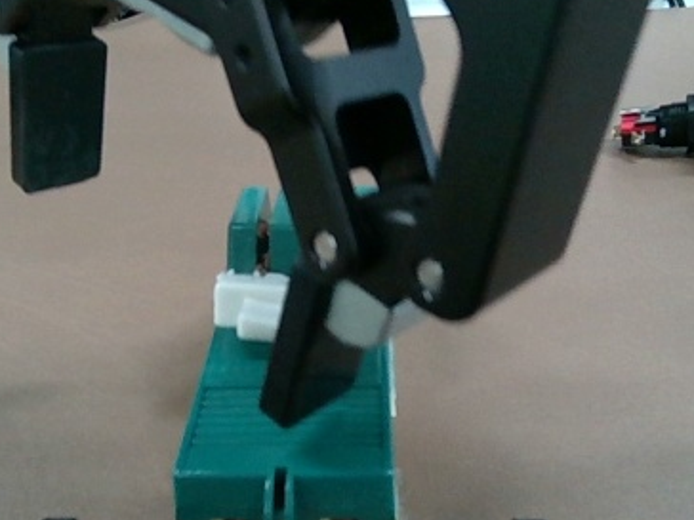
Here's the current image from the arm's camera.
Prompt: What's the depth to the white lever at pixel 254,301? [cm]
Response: I'd estimate 16.3 centimeters.

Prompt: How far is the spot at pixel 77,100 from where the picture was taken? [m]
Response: 0.170 meters from the camera.

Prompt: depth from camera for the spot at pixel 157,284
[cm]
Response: Its depth is about 26.6 centimeters.

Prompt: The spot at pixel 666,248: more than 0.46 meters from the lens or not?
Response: no

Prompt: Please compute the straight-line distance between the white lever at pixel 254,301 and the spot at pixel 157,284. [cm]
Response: ~11.3 centimeters

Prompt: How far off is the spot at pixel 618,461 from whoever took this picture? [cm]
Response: It's about 18.1 centimeters away.

